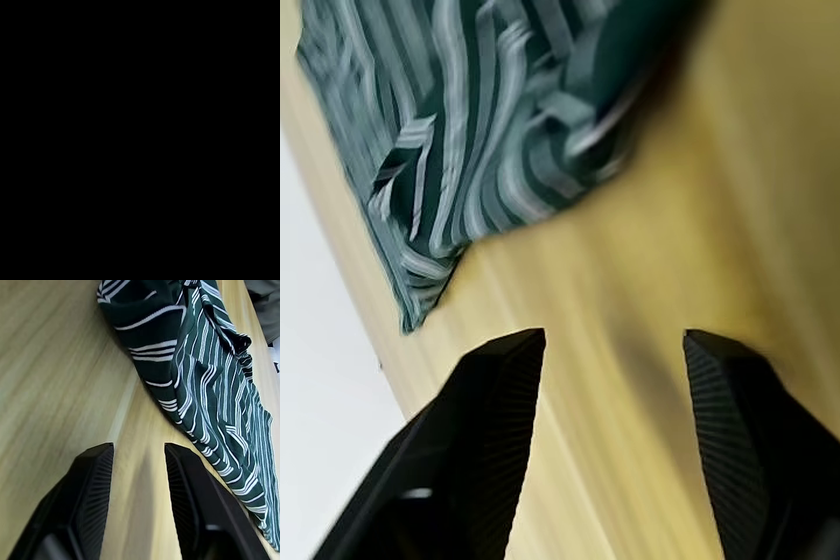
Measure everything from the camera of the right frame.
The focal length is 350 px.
(1) How far is the spot at pixel (600, 219) from where the picture was taken? Roughly is fine.
Solution: 12 centimetres
(2) Which is further off, the spot at pixel (666, 475) or the spot at pixel (802, 26)?
Solution: the spot at pixel (666, 475)
(3) does the spot at pixel (826, 79) exceed 3.1 centimetres in distance from the camera
Solution: yes
(4) Distance of the spot at pixel (699, 420) from the lens? Roughly is fine.
Solution: 8 centimetres
(5) From the camera's point of view, is the spot at pixel (456, 393) more than 4.3 centimetres away?
Solution: yes
(6) Give me the direct distance from the spot at pixel (600, 219) to the spot at pixel (456, 393). Roughly is fine.
Solution: 7 centimetres
(7) The spot at pixel (710, 28) is less than 3 centimetres from camera, true?
Solution: no
(8) How much distance lies between the spot at pixel (826, 79) and the spot at pixel (710, 28), point to point? Roughly is fine.
Solution: 3 centimetres
